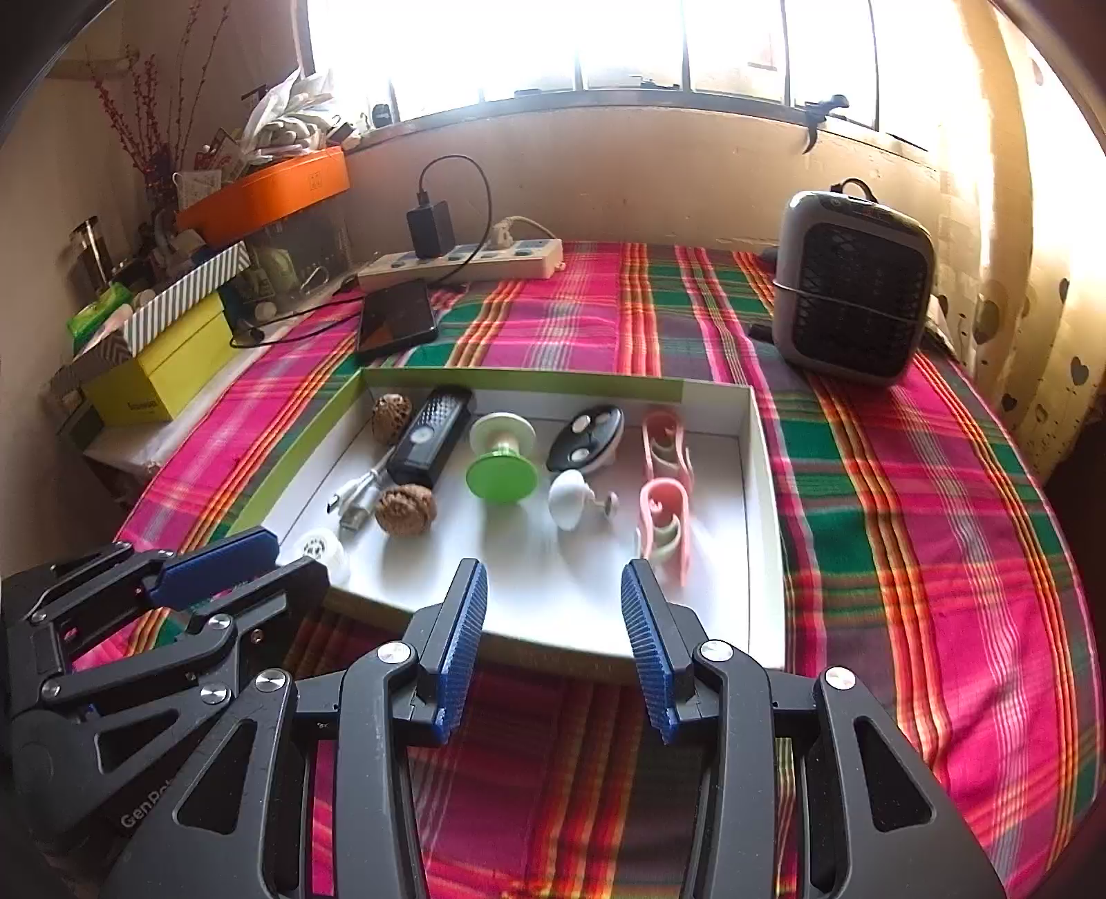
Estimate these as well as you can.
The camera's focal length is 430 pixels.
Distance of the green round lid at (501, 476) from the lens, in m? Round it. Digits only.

0.19

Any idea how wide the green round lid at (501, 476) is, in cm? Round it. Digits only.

3

